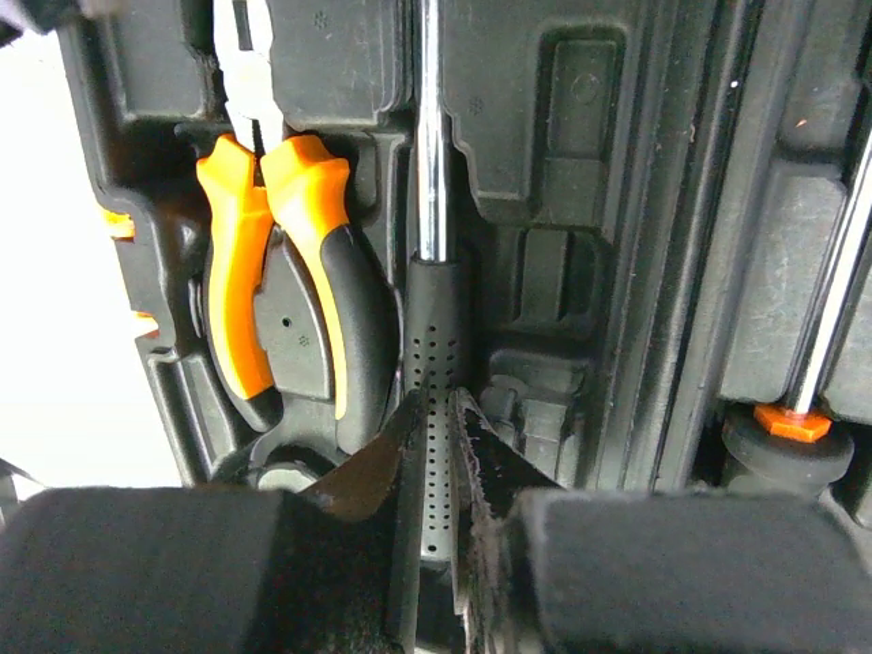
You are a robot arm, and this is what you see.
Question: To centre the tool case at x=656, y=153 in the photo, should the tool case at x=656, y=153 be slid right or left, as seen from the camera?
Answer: left

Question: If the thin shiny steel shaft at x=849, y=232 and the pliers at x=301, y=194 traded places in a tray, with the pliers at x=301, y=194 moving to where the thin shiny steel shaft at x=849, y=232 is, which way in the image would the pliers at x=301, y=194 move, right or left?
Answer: right

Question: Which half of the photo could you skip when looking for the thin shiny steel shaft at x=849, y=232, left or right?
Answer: left

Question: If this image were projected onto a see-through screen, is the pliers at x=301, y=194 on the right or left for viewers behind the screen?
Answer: right

